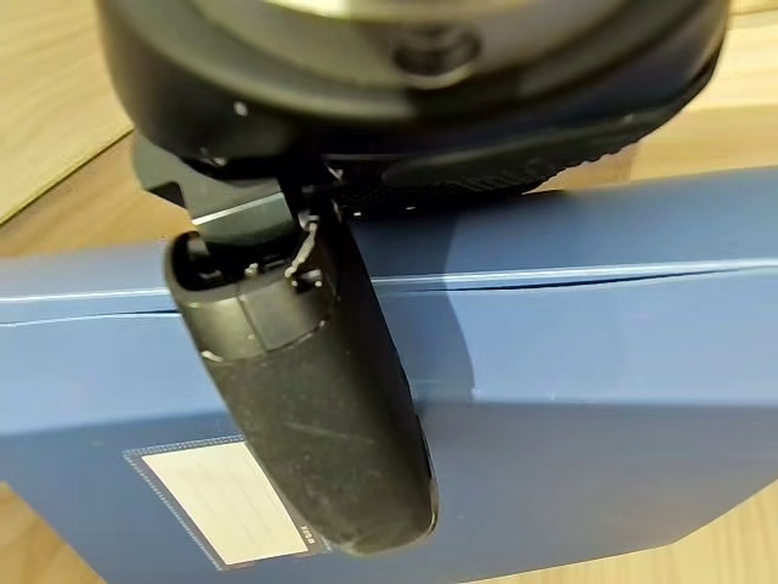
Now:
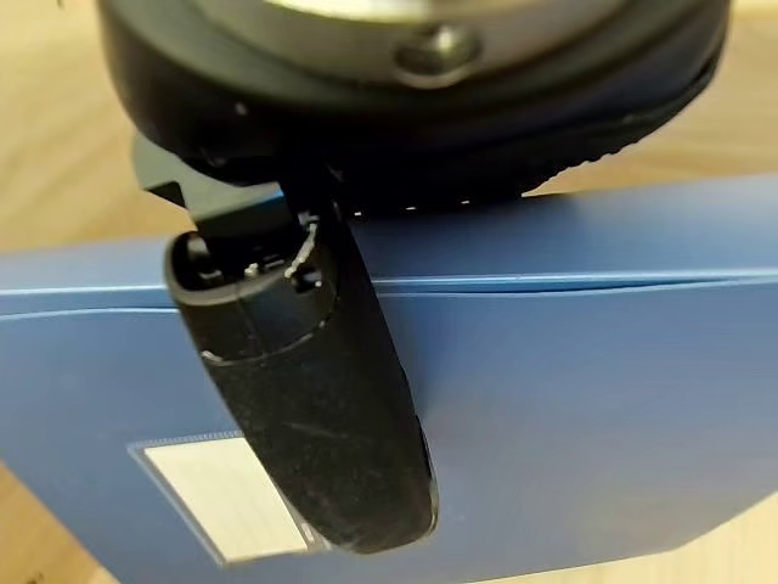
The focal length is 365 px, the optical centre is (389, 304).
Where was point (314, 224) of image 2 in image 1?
on the gripper
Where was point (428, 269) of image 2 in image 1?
moved
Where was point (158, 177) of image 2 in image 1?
on the gripper
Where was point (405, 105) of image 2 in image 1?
on the gripper
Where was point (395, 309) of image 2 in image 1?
moved
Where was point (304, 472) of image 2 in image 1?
on the gripper
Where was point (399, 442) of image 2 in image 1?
on the gripper
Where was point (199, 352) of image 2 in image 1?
on the gripper
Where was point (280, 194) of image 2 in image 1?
on the gripper
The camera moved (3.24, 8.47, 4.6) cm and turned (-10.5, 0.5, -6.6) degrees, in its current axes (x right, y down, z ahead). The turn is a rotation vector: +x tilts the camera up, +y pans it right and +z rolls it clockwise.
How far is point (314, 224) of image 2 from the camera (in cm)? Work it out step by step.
In image 1: it moves with the camera, so can't triangulate
Depth: about 5.8 cm
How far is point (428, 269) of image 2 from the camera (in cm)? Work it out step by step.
In image 1: it moved, so can't triangulate
Depth: about 8.3 cm
